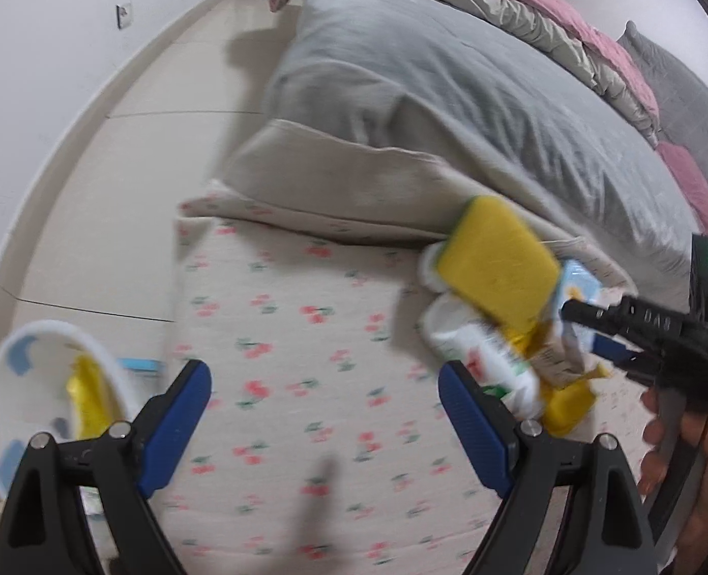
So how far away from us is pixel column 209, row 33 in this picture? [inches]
36.7 in
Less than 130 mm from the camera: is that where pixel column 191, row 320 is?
no
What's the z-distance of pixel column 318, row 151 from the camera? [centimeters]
16.2 cm
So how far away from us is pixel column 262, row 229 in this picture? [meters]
0.211 m
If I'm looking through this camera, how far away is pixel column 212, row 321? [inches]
7.0 in
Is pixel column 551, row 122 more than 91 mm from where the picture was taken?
yes
